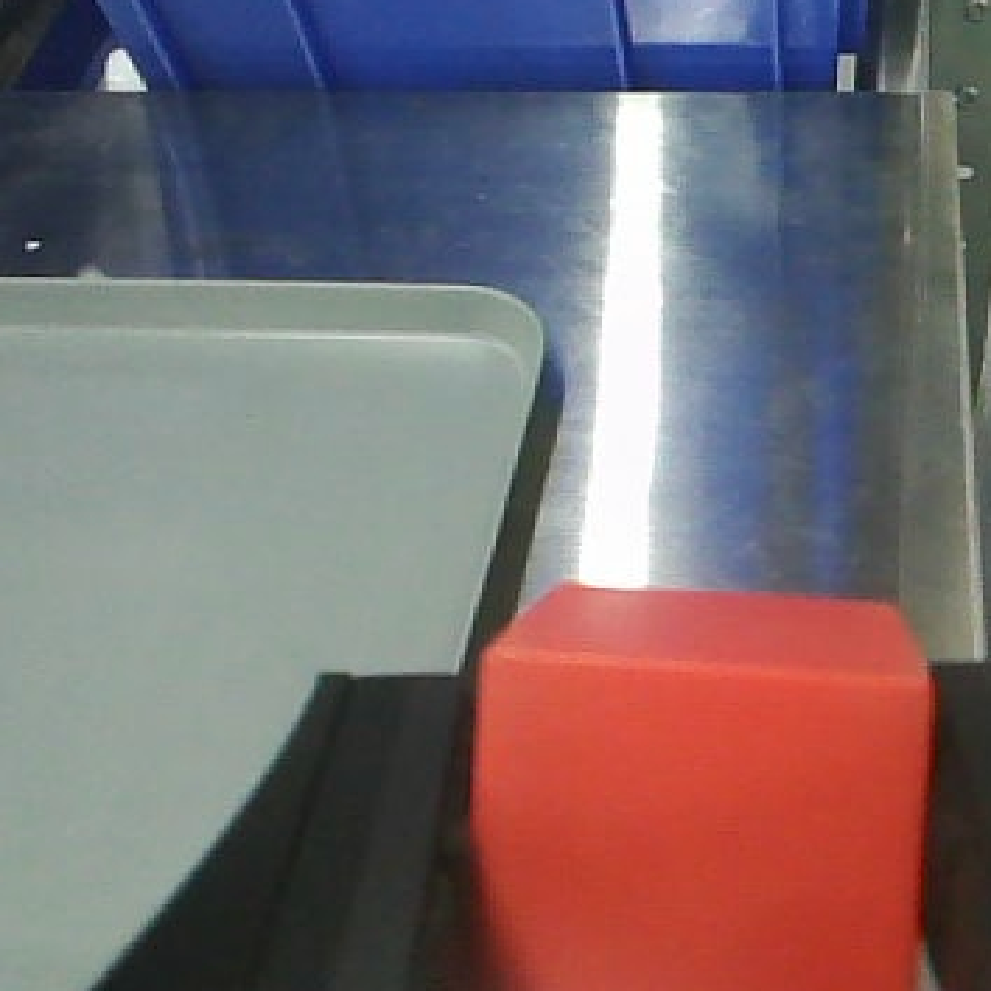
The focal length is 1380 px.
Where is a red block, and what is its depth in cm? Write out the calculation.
Position in the image: (704, 762)
Edge pixels: (475, 835), (920, 861)
Size in pixels = sqrt((920 - 475)^2 + (861 - 835)^2) = 446 px
Physical size ≈ 3.2 cm
Depth = focal length * physical size / size in pixels = 1380 * 3.2 / 446 = 9.9 cm
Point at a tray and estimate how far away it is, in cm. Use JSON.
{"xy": [113, 510], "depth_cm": 41.3}
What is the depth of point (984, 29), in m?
0.699
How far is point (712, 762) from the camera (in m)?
0.098
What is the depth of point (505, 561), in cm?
39.7
